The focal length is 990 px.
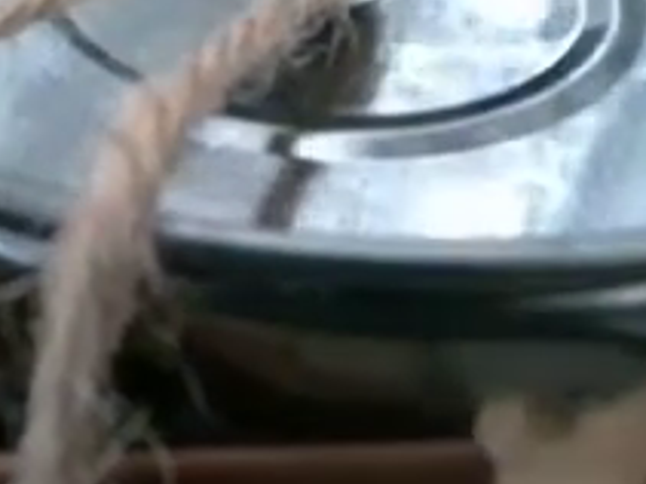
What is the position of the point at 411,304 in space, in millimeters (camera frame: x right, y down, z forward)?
(5, 3, 56)

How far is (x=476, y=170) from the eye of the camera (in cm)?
9.3

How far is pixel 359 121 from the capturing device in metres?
0.09

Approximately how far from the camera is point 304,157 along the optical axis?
0.293 ft

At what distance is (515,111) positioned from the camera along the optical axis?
9.8 centimetres

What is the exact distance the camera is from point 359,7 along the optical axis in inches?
4.10

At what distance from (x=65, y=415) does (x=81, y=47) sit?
47 millimetres

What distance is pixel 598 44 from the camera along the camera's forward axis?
4.20 inches

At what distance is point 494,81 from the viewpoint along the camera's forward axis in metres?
0.10

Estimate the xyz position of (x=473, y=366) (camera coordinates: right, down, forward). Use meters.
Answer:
(0.008, 0.007, 0.059)

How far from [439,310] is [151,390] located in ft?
0.06

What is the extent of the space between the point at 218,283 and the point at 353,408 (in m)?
0.01

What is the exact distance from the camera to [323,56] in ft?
0.32

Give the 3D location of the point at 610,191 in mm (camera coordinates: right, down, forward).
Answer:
(26, -5, 94)

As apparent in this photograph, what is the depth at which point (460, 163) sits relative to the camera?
93 millimetres
